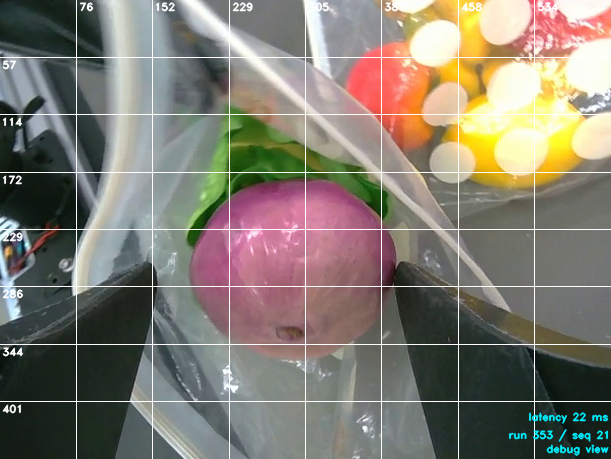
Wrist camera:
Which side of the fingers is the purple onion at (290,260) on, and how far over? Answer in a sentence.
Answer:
The left/right displacement of the purple onion at (290,260) relative to the tool tip is 5 mm to the right.
